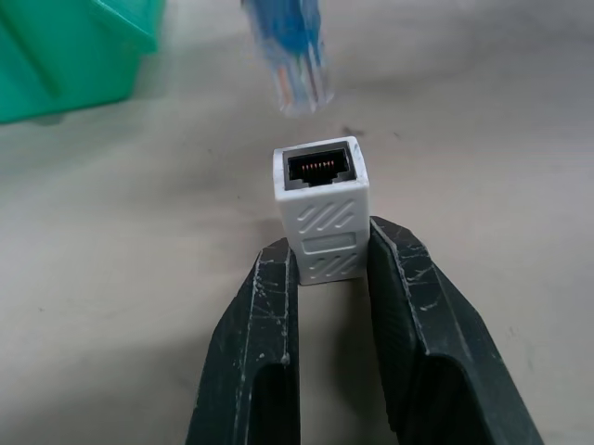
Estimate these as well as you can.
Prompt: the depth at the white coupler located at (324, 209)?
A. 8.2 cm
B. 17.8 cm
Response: A.

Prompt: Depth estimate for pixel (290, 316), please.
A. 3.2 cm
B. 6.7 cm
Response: B.

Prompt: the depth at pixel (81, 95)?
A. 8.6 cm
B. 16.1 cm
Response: B.

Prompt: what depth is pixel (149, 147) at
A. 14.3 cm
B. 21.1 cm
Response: A.

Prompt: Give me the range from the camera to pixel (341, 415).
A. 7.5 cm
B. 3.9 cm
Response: A.

